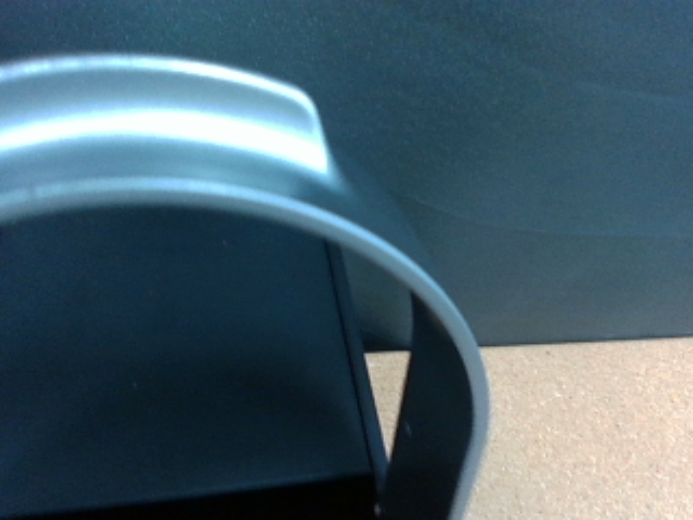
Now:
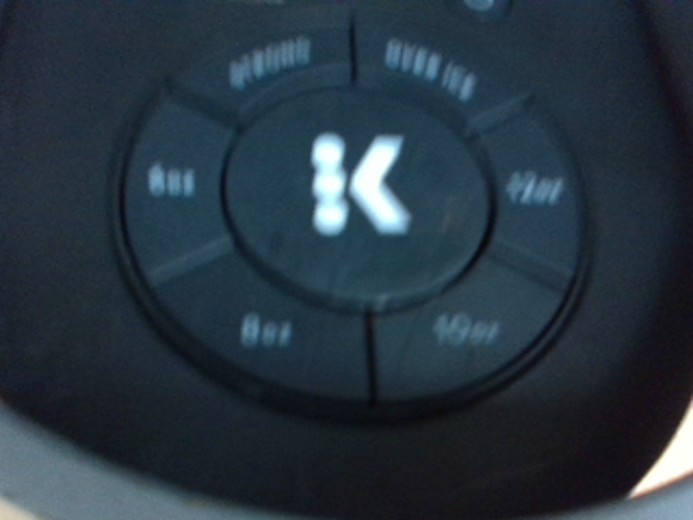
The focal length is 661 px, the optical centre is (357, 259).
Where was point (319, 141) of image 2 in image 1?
out of view
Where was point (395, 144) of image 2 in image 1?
out of view
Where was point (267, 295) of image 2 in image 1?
out of view
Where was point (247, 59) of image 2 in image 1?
out of view
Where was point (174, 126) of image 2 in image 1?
out of view
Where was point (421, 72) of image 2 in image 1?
out of view
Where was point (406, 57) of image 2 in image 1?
out of view
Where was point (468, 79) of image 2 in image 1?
out of view
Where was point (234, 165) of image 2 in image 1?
out of view
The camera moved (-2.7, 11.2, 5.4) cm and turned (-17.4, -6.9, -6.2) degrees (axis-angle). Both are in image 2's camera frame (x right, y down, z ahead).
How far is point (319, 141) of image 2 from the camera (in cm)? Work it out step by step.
In image 1: out of view, so can't triangulate
Depth ~ 9.9 cm
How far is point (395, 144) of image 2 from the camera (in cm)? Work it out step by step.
In image 1: out of view, so can't triangulate
Depth ~ 10.0 cm
